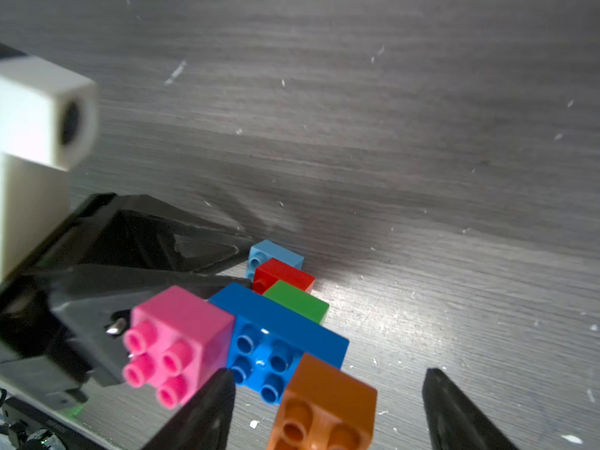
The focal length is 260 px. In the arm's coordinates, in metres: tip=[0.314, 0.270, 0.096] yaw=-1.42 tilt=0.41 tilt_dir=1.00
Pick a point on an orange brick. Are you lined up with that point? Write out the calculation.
Orange brick: pixel (323, 424)
Going straight down, the gripper lands at: (339, 380)
Offset right in the picture ≈ -0.001 m
Offset up in the picture ≈ -0.005 m
Picture right, in the arm's axes = (cos(yaw), sin(yaw)) = (cos(-1.42), sin(-1.42)) = (0.150, -0.989)
Picture up, in the arm's axes = (-sin(yaw), cos(yaw)) = (0.989, 0.150)
Move = offset right · picture right + offset up · picture up = -0.001 · (0.150, -0.989) + (-0.005) · (0.989, 0.150) = (-0.005, 0.000) m
New position = tip + move = (0.314, 0.270) + (-0.005, 0.000) = (0.309, 0.270) m
Length of the move = √((-0.005)² + 0.000²) = 0.005 m
Lined up (within 0.02 m)? 0.005 < 0.02, so yes
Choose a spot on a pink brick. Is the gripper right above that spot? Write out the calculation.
Pink brick: pixel (177, 338)
Going straight down, the gripper lands at: (339, 380)
Offset right in the picture ≈ -0.054 m
Offset up in the picture ≈ 0.015 m
Picture right, in the arm's axes = (cos(yaw), sin(yaw)) = (cos(-1.42), sin(-1.42)) = (0.150, -0.989)
Picture up, in the arm's axes = (-sin(yaw), cos(yaw)) = (0.989, 0.150)
Move = offset right · picture right + offset up · picture up = -0.054 · (0.150, -0.989) + 0.015 · (0.989, 0.150) = (0.007, 0.056) m
New position = tip + move = (0.314, 0.270) + (0.007, 0.056) = (0.321, 0.326) m
Length of the move = √(0.007² + 0.056²) = 0.056 m
Lined up (within 0.02 m)? 0.056 ≥ 0.02, so no
